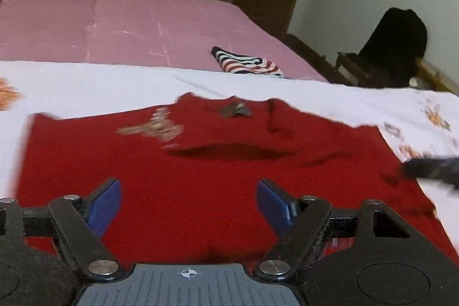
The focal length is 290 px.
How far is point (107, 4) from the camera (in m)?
1.49
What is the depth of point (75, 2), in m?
1.61
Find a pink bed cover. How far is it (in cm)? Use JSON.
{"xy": [131, 27], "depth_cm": 118.0}
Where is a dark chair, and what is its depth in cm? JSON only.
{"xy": [391, 47], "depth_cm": 197.7}
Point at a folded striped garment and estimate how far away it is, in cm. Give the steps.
Position in the image: (248, 64)
Edges: (214, 57), (283, 74)
Apparent size = sqrt((283 - 214)^2 + (74 - 57)^2) = 71 px
Real size ≈ 26.3 cm
Distance = focal length * real size / apparent size = 290 * 26.3 / 71 = 107.4 cm
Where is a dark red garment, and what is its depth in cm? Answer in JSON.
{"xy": [189, 155], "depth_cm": 26.6}
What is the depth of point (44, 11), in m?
1.42
